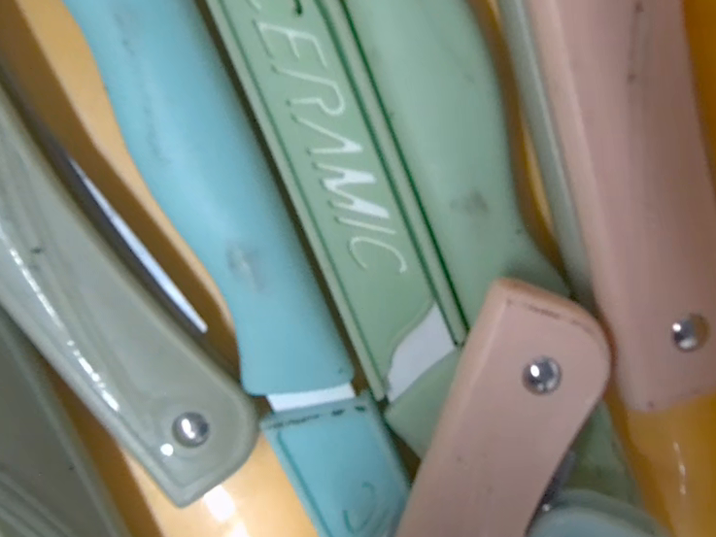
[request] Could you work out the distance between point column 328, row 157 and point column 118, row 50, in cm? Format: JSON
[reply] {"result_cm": 3.5}
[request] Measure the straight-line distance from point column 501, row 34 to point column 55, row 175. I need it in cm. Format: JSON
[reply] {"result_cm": 7.5}
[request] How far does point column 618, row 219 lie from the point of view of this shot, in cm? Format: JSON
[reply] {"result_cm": 9.4}
